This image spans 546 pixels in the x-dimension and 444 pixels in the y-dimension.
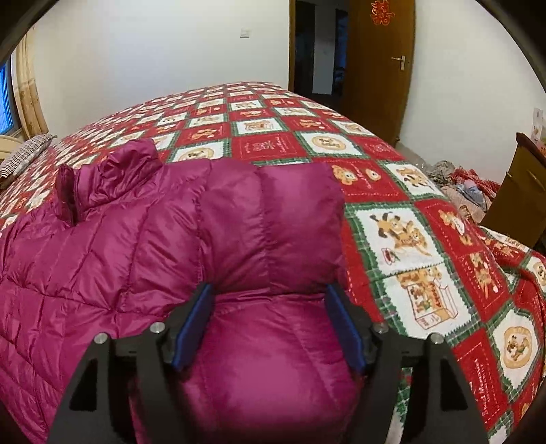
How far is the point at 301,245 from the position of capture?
0.112 metres

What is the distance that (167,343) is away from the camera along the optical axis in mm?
63

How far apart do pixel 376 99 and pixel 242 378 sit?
86.63 inches

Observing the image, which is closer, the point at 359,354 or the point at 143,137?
the point at 359,354

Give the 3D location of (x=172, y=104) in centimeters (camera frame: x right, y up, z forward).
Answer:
(-32.1, 44.7, 56.5)

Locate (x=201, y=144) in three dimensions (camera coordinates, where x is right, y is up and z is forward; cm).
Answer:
(-9.2, 12.8, 27.1)

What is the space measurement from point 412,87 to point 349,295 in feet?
6.489

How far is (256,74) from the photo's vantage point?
145.9 centimetres

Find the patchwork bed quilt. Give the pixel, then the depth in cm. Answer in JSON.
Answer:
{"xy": [403, 239], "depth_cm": 14.3}

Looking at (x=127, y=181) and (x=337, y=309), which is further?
(x=127, y=181)

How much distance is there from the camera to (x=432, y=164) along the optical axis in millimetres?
1203

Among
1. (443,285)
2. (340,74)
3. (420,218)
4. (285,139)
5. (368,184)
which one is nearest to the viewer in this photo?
(443,285)

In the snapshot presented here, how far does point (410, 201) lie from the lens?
178 millimetres

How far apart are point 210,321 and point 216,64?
1942mm

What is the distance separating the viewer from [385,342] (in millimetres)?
60

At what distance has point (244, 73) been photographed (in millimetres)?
1428

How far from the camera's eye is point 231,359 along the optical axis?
0.279 ft

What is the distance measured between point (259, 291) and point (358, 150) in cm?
24.2
